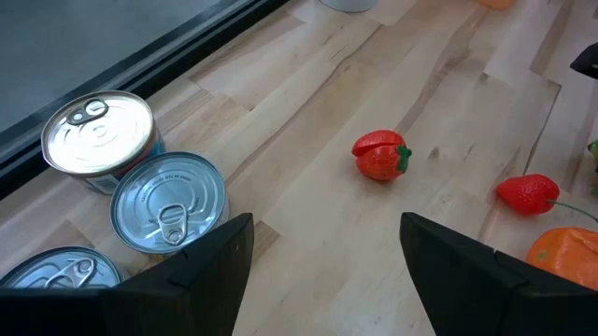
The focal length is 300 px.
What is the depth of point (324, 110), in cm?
32.7
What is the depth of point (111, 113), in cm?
25.9
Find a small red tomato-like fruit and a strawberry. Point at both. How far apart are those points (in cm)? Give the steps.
Small red tomato-like fruit: at (385, 136), depth ≈ 26.5 cm
Strawberry: at (526, 191), depth ≈ 25.9 cm
Gap across the image ≈ 13.0 cm
Depth gap = 26.5 − 25.9 = 0.6 cm
Straight-line distance = √(gap across the image² + depth gap²) = √(13.0² + 0.6²) = 13.0 cm
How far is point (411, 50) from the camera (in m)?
0.39
